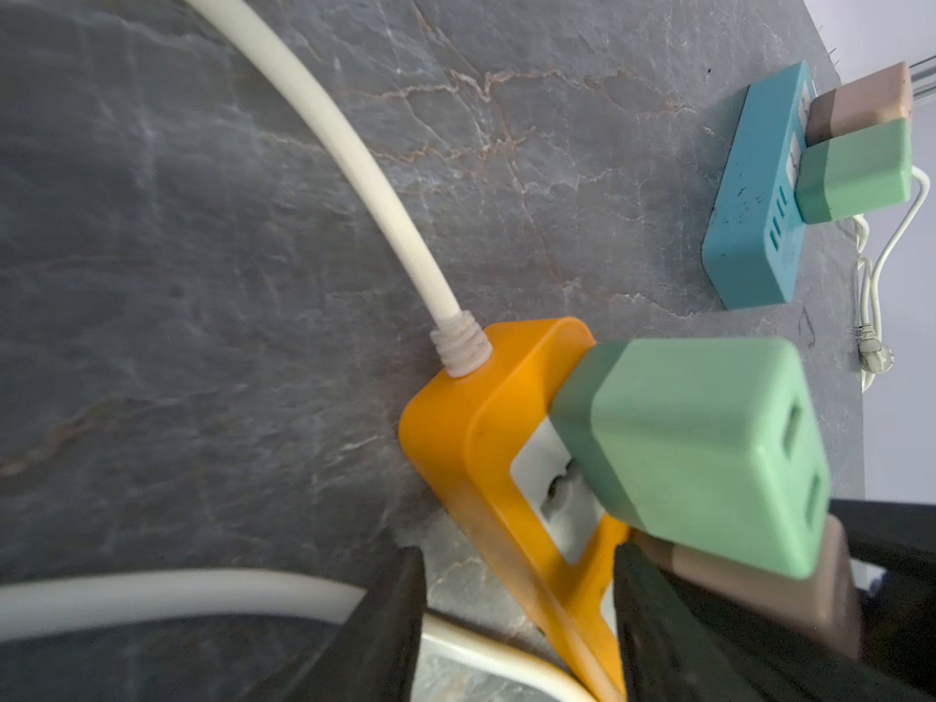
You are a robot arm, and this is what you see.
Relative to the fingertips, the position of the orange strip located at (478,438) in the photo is higher.
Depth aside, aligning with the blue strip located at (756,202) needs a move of 5.2 inches right and 2.2 inches up.
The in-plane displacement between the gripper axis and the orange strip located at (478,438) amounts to 0.2 inches left and 1.4 inches up.
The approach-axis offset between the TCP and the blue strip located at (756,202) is 6.1 inches.
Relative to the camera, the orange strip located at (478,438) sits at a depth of 3.2 inches.
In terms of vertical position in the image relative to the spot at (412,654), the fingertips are further up.
